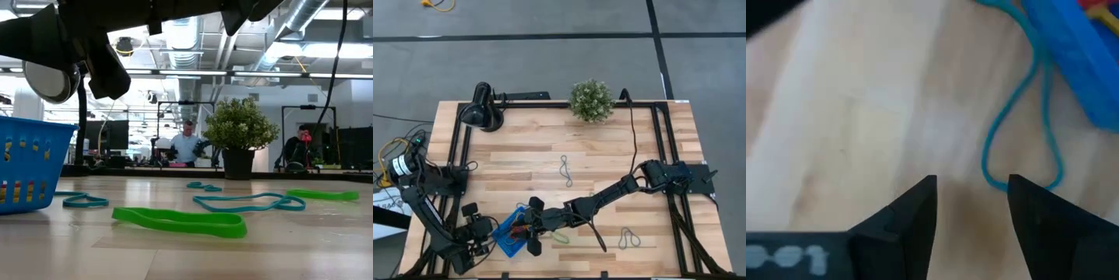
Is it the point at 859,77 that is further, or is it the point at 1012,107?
the point at 859,77

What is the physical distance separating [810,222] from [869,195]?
1.51 inches

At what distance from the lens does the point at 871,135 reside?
135 millimetres

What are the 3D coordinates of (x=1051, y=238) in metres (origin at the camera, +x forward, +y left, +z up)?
(0.068, -0.034, -0.028)

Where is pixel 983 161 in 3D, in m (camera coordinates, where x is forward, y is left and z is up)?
(0.115, -0.024, -0.010)

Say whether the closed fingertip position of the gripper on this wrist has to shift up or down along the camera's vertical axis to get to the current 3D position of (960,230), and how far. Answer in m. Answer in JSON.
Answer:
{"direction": "down", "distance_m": 0.021}

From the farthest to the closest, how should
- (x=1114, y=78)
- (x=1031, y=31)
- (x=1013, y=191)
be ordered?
(x=1031, y=31)
(x=1013, y=191)
(x=1114, y=78)

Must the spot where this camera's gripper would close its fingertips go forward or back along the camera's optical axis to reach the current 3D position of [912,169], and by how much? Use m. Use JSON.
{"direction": "forward", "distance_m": 0.018}

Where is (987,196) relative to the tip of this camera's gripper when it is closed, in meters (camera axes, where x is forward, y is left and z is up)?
(0.005, -0.006, -0.005)

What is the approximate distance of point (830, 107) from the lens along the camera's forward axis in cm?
14.6

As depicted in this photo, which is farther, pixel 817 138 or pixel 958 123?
pixel 817 138

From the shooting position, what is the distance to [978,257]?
4.35 inches

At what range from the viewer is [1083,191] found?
0.100 metres

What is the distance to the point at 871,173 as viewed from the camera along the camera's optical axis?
132 millimetres

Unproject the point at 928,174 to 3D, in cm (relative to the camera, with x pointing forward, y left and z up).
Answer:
(12.3, 0.2, -1.6)

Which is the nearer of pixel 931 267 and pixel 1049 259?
pixel 1049 259

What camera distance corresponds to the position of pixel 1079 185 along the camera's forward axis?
0.101 m

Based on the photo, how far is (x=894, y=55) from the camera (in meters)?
0.137

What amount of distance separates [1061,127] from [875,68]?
0.099 metres

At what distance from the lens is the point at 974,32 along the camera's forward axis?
0.125m

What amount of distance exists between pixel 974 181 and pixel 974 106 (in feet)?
0.116

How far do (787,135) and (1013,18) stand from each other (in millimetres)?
139

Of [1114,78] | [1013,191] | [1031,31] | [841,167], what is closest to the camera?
[1114,78]

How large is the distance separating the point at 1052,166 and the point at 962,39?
0.246ft

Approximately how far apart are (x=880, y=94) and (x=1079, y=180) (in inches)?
4.14

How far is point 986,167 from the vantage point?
0.114m

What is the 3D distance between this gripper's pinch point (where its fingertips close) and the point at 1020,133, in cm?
3.2
